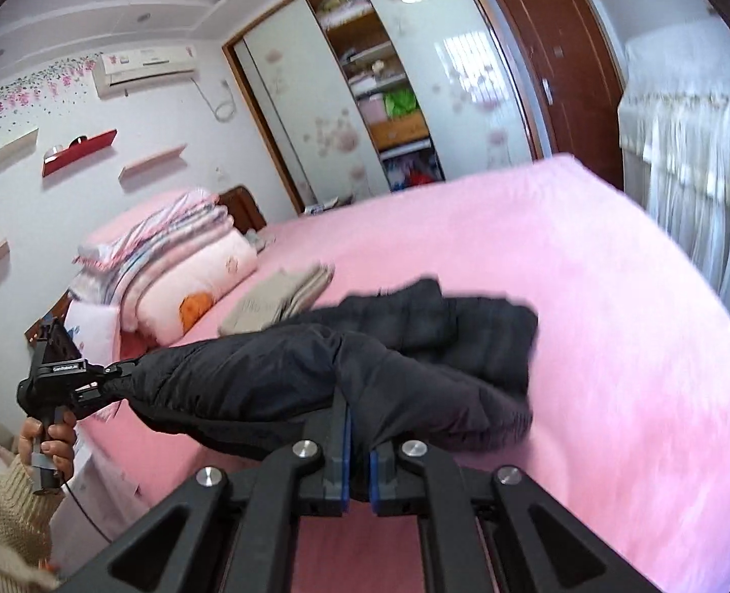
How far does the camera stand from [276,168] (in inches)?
99.69

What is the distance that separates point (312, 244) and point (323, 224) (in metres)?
0.278

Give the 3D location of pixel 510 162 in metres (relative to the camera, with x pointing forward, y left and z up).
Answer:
(1.886, -1.026, 0.948)

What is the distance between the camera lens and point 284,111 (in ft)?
7.335

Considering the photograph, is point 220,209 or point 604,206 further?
point 220,209

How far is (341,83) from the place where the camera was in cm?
195.4

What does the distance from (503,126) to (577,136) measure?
979 millimetres

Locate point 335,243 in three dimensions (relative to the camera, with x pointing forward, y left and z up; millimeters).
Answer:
(1222, 116, 209)

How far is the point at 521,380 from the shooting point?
338mm

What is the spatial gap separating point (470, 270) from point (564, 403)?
1.277ft

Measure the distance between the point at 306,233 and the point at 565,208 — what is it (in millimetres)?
1248

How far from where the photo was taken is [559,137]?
2.088 meters

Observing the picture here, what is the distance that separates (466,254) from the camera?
0.715 metres

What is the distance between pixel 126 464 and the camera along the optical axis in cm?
48.3

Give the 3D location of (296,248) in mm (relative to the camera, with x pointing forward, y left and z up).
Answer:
(1416, 320, 223)

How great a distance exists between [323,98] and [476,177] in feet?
4.812

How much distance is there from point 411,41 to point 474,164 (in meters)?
1.019

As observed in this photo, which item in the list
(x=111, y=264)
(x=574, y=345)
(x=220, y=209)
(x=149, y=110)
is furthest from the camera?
(x=149, y=110)

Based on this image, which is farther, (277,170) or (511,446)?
(277,170)

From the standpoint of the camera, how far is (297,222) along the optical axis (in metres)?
1.957

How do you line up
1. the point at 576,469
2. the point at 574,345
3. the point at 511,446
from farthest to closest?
1. the point at 574,345
2. the point at 511,446
3. the point at 576,469

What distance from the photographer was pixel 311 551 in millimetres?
259
